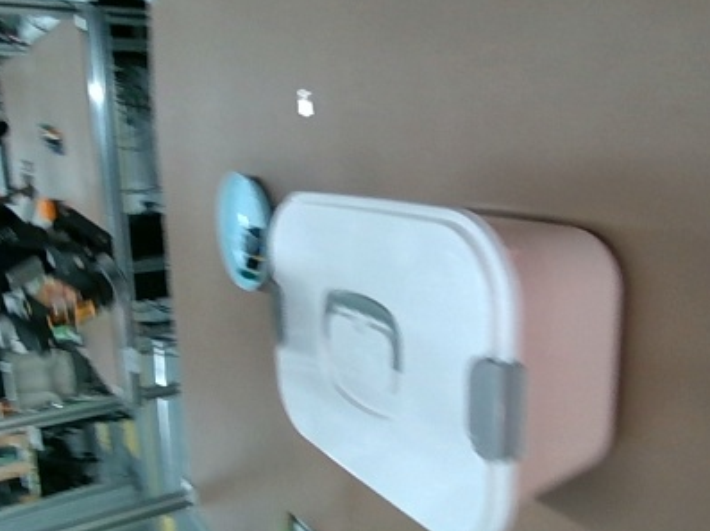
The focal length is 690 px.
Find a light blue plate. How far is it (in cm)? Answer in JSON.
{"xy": [240, 229], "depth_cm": 107.3}
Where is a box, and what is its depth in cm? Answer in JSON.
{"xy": [435, 392], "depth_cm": 46.8}
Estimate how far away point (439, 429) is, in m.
0.471
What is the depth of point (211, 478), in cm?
144.6
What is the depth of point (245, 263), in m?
1.073
